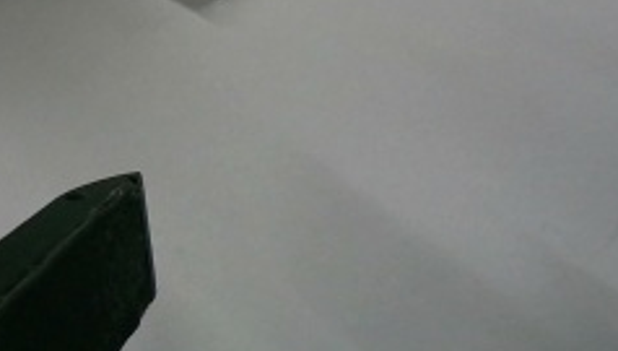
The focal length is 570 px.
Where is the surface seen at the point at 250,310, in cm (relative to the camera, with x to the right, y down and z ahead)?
(-1.3, 3.2, 13.6)

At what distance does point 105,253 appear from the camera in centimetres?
8.2

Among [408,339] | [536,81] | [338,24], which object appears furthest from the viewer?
[338,24]

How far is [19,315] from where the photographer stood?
6.6 centimetres

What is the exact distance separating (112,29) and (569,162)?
0.493ft

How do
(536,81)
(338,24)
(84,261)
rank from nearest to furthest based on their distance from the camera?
(84,261)
(536,81)
(338,24)

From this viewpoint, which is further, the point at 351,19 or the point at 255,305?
the point at 351,19

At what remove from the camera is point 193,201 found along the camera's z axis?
0.505 feet

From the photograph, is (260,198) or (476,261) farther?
(260,198)

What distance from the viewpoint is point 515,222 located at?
131 mm

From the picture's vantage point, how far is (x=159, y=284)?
0.474ft

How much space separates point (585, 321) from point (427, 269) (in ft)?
0.118

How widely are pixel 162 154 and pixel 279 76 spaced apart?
0.132ft

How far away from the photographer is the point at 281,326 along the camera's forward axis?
0.132m

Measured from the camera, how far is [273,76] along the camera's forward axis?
0.555ft

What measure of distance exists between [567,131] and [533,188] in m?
0.019

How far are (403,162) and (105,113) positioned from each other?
0.303 feet

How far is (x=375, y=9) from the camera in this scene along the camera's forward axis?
0.570 ft

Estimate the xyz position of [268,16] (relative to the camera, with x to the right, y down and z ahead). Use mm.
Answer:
(-12, -51, 182)

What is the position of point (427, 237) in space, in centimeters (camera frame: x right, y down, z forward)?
(2.9, 1.5, 13.4)

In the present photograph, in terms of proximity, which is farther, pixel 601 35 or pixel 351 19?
pixel 351 19

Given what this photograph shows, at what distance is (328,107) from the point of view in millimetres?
159

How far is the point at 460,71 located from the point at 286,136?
5.2 cm
